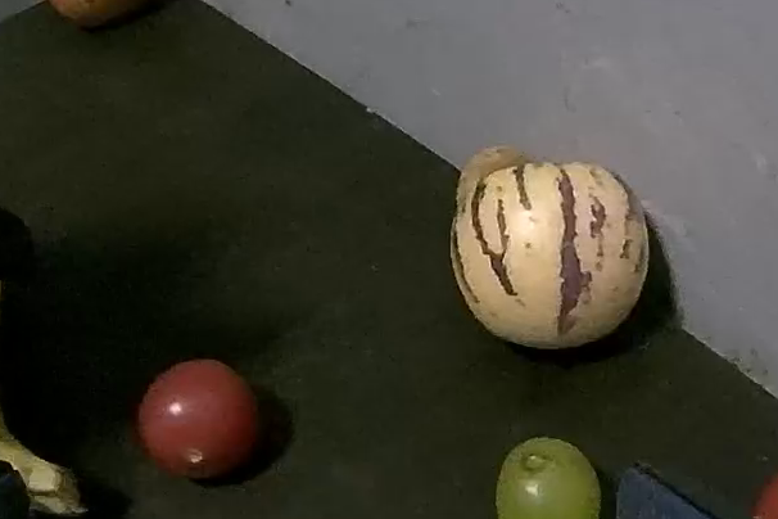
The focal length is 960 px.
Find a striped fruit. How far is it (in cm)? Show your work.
Position in the image: (543, 244)
Endpoints: (451, 234), (646, 271)
Size in the image = √((646 - 451)² + (271 - 234)²) = 198 px
Real size ≈ 5.2 cm
Distance from the camera = focal length · real size / size in the image = 960 · 5.2 / 198 = 25.2 cm
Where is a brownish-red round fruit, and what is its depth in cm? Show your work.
Position in the image: (200, 419)
Endpoints: (138, 418), (259, 418)
Size in the image = 259 - 138 = 121 px
Real size ≈ 3.2 cm
Distance from the camera = focal length · real size / size in the image = 960 · 3.2 / 121 = 25.4 cm
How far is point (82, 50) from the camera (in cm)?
47.0
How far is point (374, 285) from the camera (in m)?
0.296
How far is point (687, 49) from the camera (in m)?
0.207
